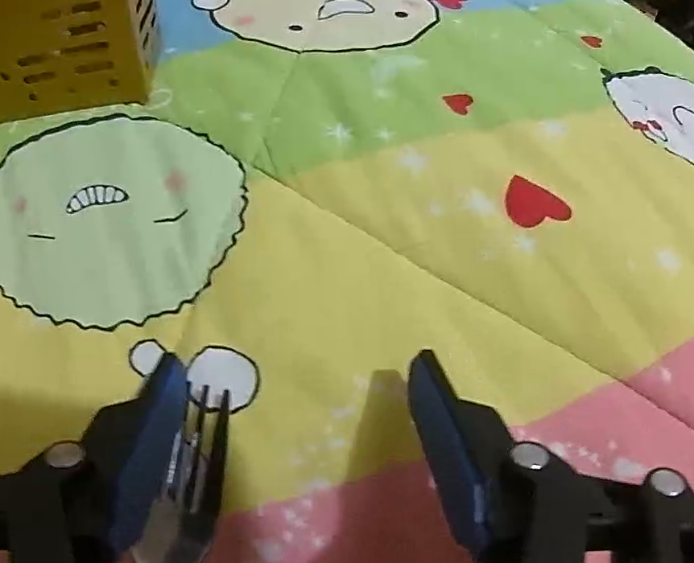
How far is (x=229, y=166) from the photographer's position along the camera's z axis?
186 millimetres

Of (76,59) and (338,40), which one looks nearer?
(76,59)

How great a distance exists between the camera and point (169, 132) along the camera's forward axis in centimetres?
19.7

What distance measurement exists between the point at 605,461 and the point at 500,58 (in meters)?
0.205

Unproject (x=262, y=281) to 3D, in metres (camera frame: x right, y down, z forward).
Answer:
(-0.027, 0.000, 0.157)

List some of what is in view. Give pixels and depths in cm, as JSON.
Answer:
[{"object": "cloth", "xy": [454, 225], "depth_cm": 17.1}, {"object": "fork", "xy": [201, 449], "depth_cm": 12.4}]

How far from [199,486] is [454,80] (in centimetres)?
20.4

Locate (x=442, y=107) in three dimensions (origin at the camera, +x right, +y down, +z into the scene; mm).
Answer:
(44, -76, 208)

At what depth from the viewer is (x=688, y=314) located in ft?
0.501

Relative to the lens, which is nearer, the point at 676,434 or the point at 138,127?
the point at 676,434

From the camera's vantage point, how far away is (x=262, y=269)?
159 millimetres

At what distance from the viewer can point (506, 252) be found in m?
0.165

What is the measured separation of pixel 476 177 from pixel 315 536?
0.451 ft

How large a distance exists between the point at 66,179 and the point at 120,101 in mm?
61

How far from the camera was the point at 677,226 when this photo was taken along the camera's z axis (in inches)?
6.88

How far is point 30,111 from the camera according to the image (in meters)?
0.204

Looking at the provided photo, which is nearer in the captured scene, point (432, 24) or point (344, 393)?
point (344, 393)

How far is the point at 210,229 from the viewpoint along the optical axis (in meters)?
0.168
